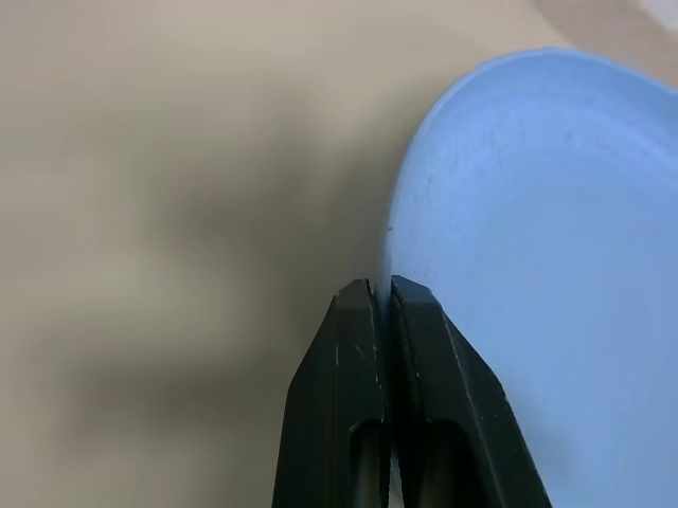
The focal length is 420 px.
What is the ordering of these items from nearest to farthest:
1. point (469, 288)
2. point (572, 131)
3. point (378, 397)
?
point (378, 397) < point (469, 288) < point (572, 131)

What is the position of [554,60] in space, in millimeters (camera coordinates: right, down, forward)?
(76, -69, 146)

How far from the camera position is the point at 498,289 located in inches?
4.92

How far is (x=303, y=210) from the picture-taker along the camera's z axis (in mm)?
132

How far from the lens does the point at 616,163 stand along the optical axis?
171 mm

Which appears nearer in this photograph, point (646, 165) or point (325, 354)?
point (325, 354)

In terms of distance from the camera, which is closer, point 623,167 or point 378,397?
point 378,397

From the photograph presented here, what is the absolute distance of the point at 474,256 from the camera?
0.410 ft

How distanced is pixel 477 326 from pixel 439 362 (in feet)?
0.183

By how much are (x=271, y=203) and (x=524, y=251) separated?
8.2cm

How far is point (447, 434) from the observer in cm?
6.1

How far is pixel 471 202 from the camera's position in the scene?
0.131 m

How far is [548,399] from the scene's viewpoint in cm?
11.8

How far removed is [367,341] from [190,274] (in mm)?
61

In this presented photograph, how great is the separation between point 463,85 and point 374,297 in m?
0.079

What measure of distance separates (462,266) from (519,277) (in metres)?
0.022

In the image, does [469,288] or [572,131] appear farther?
[572,131]

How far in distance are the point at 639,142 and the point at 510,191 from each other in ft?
0.262

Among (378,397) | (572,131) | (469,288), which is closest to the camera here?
(378,397)

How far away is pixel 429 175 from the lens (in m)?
0.124

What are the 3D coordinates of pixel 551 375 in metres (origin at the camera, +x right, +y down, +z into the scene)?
(0.062, 0.035, 0.121)

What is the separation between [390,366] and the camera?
80 mm

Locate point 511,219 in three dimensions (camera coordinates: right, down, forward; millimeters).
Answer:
(56, -12, 137)
